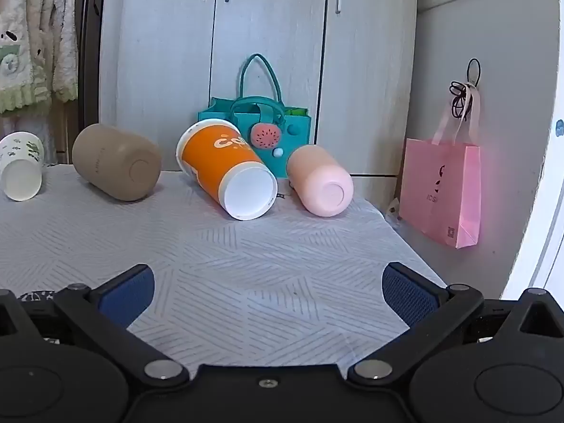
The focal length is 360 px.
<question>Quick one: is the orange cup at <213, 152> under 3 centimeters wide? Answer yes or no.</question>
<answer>no</answer>
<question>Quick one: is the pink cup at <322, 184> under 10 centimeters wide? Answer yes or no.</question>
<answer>yes</answer>
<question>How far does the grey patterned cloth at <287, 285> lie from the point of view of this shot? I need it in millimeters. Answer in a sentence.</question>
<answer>Along the camera's viewing axis, the grey patterned cloth at <287, 285> is 251 millimeters out.</answer>
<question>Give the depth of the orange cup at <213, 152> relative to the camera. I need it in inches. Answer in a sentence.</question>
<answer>Measured from the camera, the orange cup at <213, 152> is 14.7 inches away.</answer>
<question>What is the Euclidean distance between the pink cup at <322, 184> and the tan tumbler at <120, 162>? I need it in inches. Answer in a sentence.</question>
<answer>The distance separating the pink cup at <322, 184> and the tan tumbler at <120, 162> is roughly 8.3 inches.</answer>
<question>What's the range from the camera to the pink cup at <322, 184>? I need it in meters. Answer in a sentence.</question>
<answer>Seen from the camera, the pink cup at <322, 184> lies at a depth of 0.364 meters.</answer>
